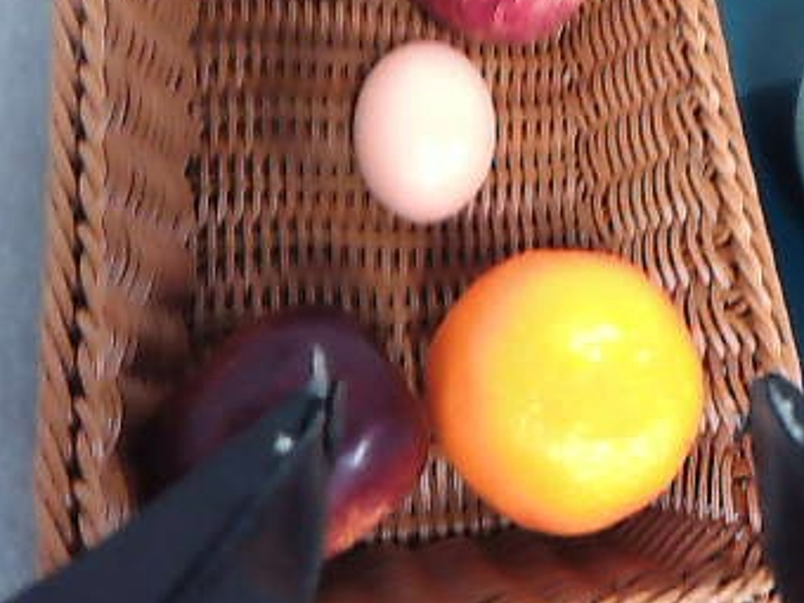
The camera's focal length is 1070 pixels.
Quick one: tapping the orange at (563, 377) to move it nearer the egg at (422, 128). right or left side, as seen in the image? Right.
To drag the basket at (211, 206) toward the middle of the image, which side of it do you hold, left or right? Right.
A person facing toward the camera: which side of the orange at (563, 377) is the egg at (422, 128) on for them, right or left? Right.
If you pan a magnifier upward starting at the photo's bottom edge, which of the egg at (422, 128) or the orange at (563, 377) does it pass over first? The orange.
